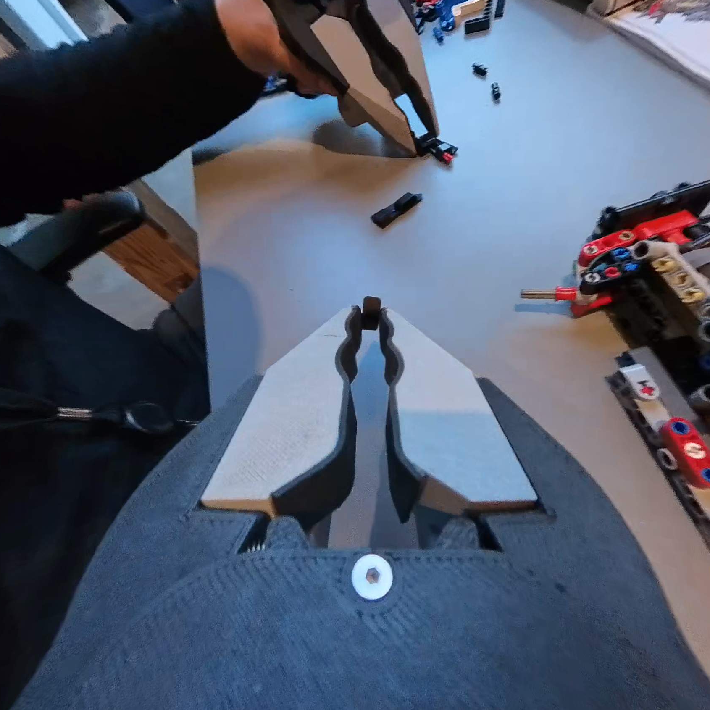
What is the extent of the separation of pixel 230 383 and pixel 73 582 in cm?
12.3

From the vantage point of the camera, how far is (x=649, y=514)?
0.12 m

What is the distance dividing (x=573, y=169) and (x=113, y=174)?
0.39 m

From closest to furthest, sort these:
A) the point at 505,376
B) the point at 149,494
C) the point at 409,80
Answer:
1. the point at 149,494
2. the point at 505,376
3. the point at 409,80

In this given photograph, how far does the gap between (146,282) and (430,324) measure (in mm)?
1165

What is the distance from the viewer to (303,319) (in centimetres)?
22.0

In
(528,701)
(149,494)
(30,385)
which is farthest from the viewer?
(30,385)

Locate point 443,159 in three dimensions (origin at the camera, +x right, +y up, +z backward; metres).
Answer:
(0.066, 0.144, -0.241)

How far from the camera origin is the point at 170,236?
1017 mm

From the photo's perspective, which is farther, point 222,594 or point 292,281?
point 292,281

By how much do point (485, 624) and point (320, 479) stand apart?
3.6 cm

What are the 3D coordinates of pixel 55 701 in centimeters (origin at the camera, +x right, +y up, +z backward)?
(-3.7, -4.2, -4.5)

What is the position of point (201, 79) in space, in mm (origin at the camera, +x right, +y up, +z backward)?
(-126, 230, -279)

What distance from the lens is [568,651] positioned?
4.3 cm

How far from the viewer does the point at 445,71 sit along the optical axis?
0.972 ft

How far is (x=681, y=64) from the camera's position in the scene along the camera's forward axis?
0.21 m

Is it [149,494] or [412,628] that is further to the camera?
[149,494]

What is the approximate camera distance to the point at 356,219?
0.25 meters

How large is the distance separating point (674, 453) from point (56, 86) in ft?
1.49

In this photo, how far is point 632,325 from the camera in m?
0.14

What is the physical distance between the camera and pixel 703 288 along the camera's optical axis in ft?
0.38

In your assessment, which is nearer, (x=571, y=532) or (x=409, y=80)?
(x=571, y=532)

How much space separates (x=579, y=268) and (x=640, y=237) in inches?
1.05
